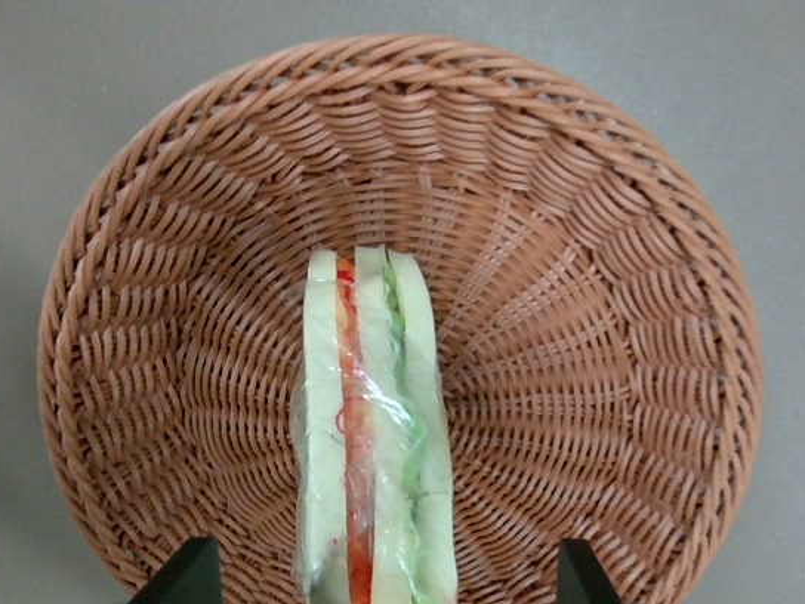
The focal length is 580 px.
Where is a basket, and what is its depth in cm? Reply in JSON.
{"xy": [595, 296], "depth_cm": 26.0}
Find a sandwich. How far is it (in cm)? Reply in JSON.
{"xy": [370, 474], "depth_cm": 18.5}
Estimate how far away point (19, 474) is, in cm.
31.1
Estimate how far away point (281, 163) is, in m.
0.238
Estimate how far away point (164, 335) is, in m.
0.266
